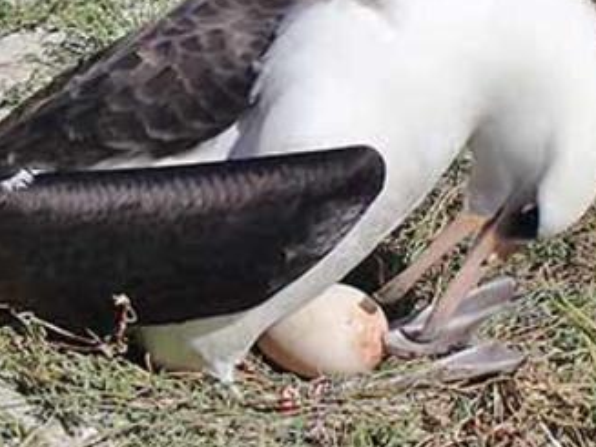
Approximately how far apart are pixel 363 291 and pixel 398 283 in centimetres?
22

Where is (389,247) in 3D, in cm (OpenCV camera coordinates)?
(24, 6, 427)

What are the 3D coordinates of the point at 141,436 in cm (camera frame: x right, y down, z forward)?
(-32, 44, 335)

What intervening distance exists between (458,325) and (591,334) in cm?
66

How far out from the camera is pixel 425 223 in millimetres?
4222

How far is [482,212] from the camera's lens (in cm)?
359

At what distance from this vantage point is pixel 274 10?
3444 mm

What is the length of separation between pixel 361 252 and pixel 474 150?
0.33 metres

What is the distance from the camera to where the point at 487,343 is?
3.67 m

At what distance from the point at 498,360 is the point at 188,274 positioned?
71cm

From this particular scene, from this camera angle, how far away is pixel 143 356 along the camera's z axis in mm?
3725

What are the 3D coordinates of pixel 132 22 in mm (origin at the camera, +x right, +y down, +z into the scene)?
(-540, -652, 5293)

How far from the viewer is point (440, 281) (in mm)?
4044

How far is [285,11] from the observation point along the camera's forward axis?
342 centimetres

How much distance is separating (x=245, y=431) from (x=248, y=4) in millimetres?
902

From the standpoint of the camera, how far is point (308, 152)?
3.25 meters

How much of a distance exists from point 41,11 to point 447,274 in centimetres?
196

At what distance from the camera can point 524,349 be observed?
12.0 feet
